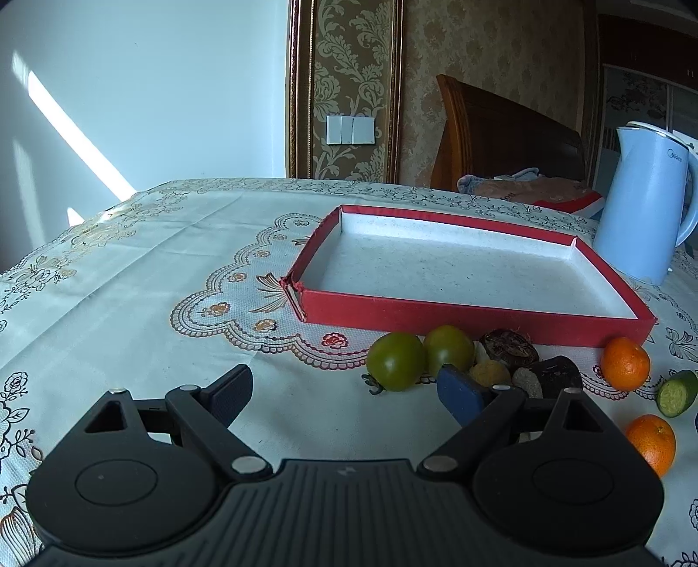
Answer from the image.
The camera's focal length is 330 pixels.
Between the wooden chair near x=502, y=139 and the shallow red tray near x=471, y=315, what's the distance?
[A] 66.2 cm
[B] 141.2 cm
[B] 141.2 cm
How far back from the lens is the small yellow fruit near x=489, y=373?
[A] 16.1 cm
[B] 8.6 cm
[A] 16.1 cm
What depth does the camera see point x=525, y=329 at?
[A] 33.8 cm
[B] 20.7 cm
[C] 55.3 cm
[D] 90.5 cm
[B] 20.7 cm
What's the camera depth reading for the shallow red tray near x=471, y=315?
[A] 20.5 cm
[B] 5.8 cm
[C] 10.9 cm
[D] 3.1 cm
[A] 20.5 cm
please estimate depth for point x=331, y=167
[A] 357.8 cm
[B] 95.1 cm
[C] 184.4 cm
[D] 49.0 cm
[B] 95.1 cm
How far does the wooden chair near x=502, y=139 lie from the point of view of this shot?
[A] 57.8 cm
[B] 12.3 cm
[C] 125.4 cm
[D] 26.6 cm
[C] 125.4 cm
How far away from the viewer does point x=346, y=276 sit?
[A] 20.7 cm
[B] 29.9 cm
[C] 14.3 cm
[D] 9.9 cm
[B] 29.9 cm
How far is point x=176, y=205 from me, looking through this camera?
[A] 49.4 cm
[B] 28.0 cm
[A] 49.4 cm
